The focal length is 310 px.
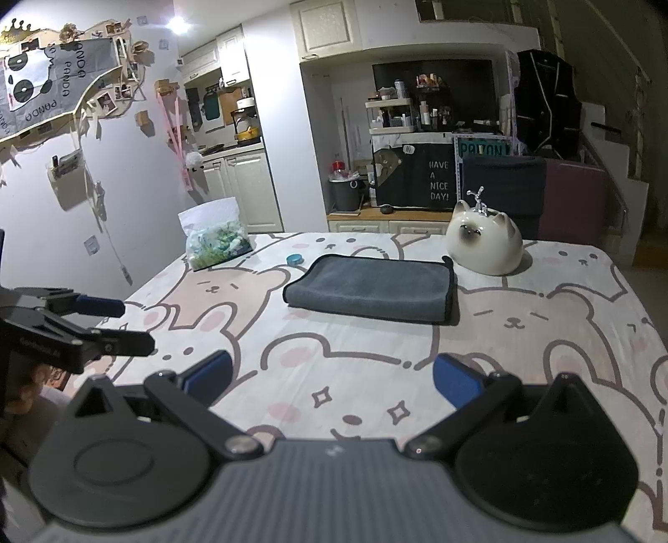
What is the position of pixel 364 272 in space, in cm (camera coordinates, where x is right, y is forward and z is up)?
(6.2, 62.5, 2.3)

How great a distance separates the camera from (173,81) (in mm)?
1019

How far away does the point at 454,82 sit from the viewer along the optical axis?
188.1cm

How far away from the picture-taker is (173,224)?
3.907 feet

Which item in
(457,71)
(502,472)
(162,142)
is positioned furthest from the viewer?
(457,71)

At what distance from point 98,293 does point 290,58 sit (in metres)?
2.011

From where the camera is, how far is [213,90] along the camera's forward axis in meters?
2.642

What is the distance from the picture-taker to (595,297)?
1.424 ft

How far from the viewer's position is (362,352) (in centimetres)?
45.2

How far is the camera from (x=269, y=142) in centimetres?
228.8

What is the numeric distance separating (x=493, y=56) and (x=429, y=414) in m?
2.478

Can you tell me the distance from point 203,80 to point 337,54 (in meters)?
1.562

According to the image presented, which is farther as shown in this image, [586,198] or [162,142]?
[586,198]

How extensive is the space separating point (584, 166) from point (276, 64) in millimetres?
2256

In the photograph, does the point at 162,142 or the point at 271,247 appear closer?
the point at 271,247

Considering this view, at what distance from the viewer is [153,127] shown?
1.004m

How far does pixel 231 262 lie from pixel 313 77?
1.992m

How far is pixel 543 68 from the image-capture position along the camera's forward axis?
1.241 meters

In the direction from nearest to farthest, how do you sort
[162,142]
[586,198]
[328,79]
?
[162,142], [586,198], [328,79]

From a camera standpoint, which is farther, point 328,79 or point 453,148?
point 328,79

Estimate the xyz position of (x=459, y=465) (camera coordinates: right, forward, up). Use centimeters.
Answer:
(2.4, 4.8, -3.4)

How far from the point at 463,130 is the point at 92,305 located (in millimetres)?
2331

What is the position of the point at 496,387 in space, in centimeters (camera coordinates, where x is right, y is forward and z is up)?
(4.7, 7.7, -3.0)
